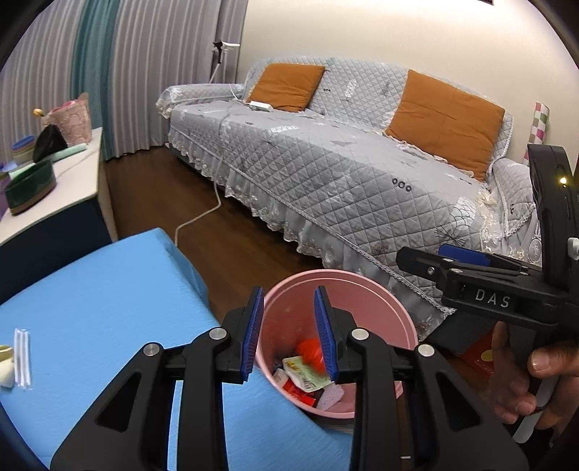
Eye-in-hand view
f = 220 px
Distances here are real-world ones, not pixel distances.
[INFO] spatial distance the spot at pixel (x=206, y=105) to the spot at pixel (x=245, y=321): 61.7 inches
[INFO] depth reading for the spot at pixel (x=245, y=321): 3.5 inches
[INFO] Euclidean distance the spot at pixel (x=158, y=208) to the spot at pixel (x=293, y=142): 30.2 inches
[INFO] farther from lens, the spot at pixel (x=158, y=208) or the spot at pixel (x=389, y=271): the spot at pixel (x=158, y=208)
